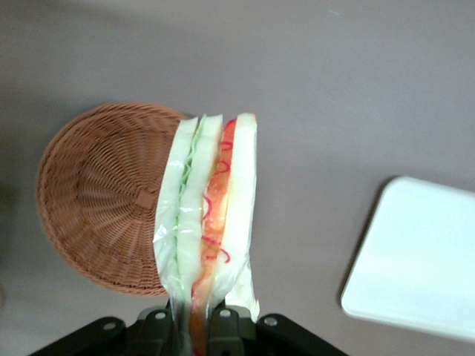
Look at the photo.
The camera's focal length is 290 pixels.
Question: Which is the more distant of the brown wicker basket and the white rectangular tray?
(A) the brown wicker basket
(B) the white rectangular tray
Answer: (B)

